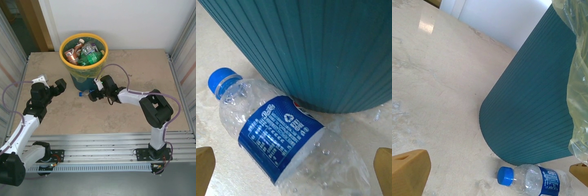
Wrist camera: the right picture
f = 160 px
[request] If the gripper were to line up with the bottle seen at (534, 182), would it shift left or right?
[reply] right
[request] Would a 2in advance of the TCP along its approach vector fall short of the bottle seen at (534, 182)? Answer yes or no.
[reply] yes
